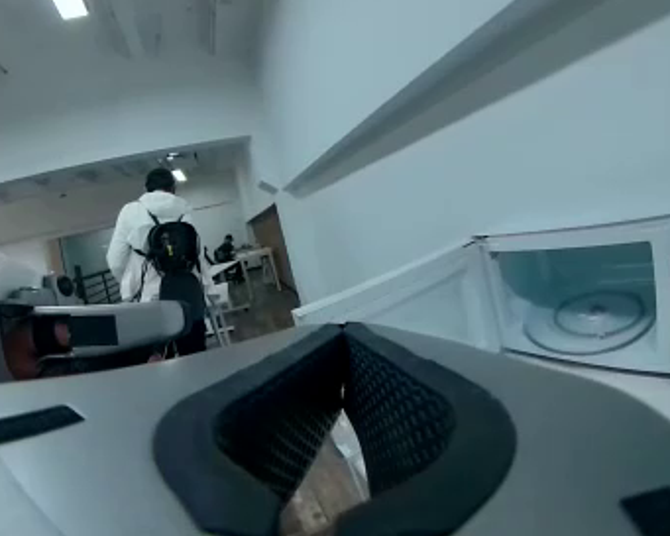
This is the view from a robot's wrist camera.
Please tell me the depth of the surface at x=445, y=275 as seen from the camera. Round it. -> 20 inches
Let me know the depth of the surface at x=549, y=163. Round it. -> 26 inches
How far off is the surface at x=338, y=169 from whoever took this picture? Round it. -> 76 inches
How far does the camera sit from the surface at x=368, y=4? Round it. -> 33 inches
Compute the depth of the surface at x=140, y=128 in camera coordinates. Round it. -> 101 inches
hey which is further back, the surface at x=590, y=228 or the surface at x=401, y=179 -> The surface at x=401, y=179
